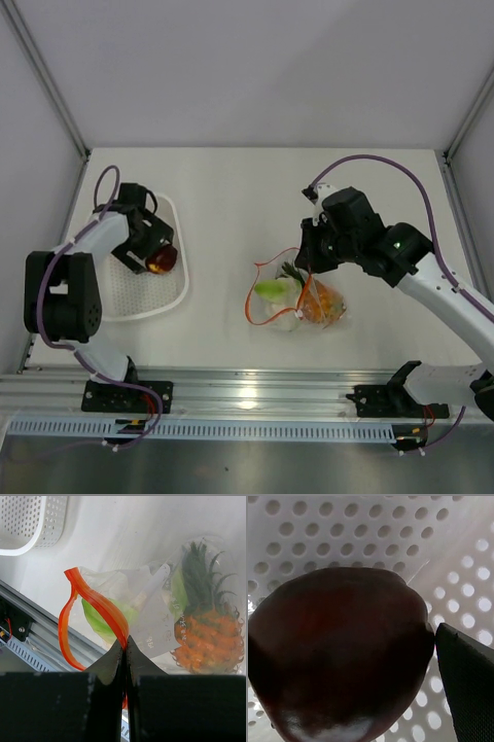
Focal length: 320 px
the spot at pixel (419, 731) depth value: 16.9 cm
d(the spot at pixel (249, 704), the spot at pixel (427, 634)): 13.2 cm
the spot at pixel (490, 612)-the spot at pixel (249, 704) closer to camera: The spot at pixel (490, 612)
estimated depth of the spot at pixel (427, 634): 14.7 cm
